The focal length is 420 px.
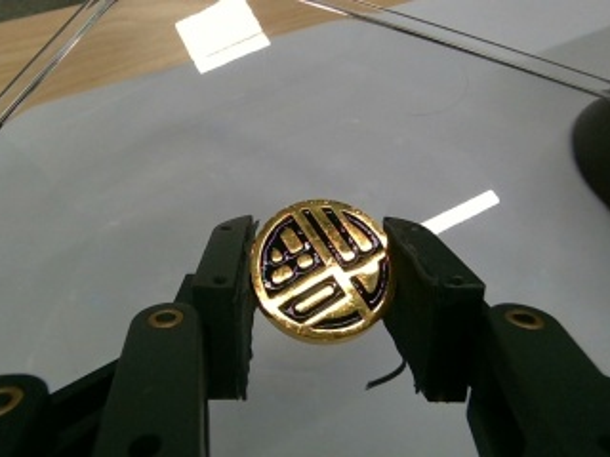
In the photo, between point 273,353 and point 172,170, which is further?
point 172,170

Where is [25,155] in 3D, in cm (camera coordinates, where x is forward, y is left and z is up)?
(17.9, 12.6, 3.3)

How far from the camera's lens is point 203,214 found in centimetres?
17.8

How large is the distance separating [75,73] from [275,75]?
0.333 feet

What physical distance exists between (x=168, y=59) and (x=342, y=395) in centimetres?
18.2

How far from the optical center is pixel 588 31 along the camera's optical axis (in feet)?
0.865

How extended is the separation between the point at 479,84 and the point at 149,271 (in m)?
0.198

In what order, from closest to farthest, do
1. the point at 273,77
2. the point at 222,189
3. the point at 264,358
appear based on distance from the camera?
the point at 264,358 < the point at 222,189 < the point at 273,77

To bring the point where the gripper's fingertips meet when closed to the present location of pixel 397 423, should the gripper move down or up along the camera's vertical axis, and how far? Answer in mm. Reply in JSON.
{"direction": "down", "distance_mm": 64}

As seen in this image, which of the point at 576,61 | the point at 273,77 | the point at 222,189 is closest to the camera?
the point at 222,189

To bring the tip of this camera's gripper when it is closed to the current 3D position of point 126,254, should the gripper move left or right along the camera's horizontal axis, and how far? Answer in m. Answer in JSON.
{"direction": "left", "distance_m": 0.077}

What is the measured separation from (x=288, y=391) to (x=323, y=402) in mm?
13

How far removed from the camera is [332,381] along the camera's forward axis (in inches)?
6.16

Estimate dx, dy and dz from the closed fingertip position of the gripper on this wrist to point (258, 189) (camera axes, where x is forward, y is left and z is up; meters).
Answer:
(0.073, 0.025, 0.025)

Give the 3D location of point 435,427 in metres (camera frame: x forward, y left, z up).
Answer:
(0.155, -0.048, -0.073)

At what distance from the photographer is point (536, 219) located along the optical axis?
0.199 m

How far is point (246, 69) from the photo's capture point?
21.6cm

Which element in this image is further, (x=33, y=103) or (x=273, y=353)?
(x=33, y=103)

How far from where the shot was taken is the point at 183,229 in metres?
0.174

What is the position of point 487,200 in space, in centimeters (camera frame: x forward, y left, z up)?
(20.0, -8.6, 1.3)

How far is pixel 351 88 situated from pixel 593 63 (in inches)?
5.92

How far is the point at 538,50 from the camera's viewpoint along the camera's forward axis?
25.1cm

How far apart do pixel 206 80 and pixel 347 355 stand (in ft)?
0.491

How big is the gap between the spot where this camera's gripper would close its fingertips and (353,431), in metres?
0.077

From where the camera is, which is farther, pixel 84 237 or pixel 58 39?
pixel 58 39

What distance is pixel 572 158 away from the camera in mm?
218

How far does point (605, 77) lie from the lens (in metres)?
0.247
